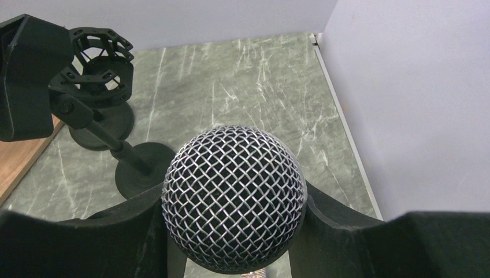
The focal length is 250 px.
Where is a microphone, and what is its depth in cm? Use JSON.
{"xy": [233, 194], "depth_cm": 7.5}
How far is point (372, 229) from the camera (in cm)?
4.1
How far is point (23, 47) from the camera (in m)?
0.144
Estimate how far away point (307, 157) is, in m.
0.479
